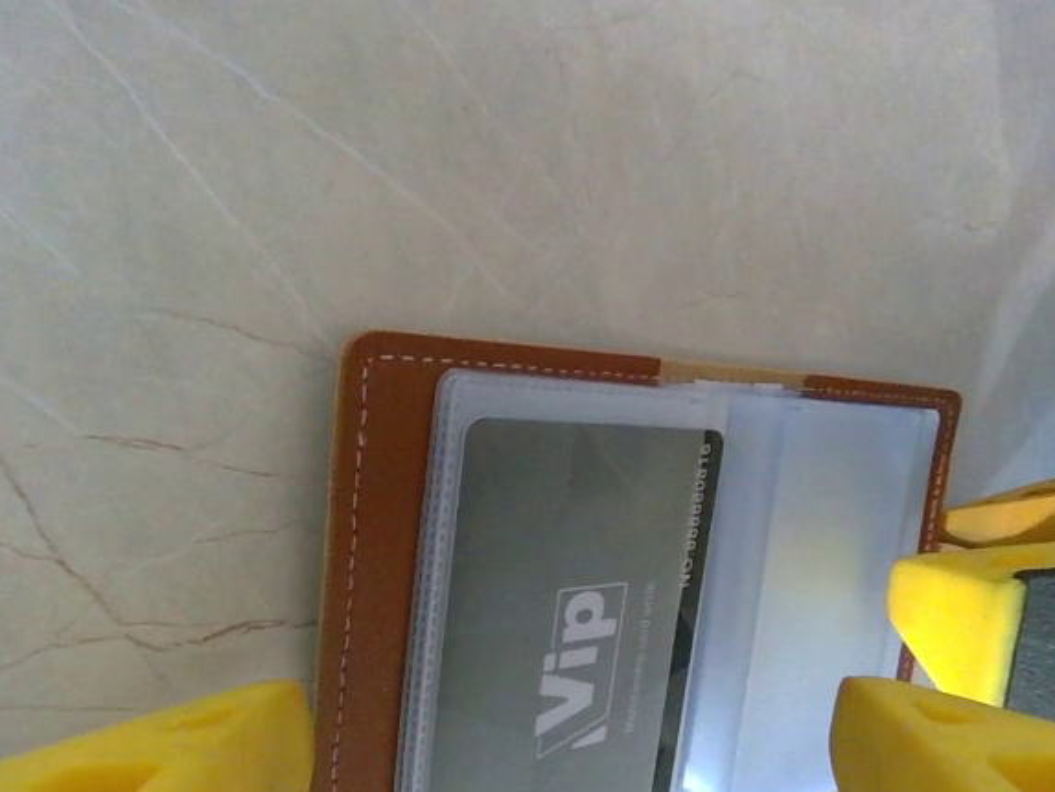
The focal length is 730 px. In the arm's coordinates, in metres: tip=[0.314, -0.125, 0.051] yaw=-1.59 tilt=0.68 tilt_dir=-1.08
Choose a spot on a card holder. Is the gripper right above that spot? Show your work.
Card holder: pixel (382, 553)
Going straight down, the gripper lands at: (480, 654)
Gap right in the picture ~ -0.013 m
Gap up in the picture ~ 0.018 m
Picture right, in the arm's axes = (cos(yaw), sin(yaw)) = (cos(-1.59), sin(-1.59)) = (-0.019, -1.000)
Picture up, in the arm's axes = (-sin(yaw), cos(yaw)) = (1.000, -0.019)
Move = gap right * picture right + gap up * picture up = -0.013 * (-0.019, -1.000) + 0.018 * (1.000, -0.019) = (0.018, 0.013) m
Target = tip + move = (0.314, -0.125) + (0.018, 0.013) = (0.332, -0.112) m
Distance to move = sqrt(0.018**2 + 0.013**2) = 0.022 m
Lined up (within 0.02 m)? 0.022 >= 0.02, so no
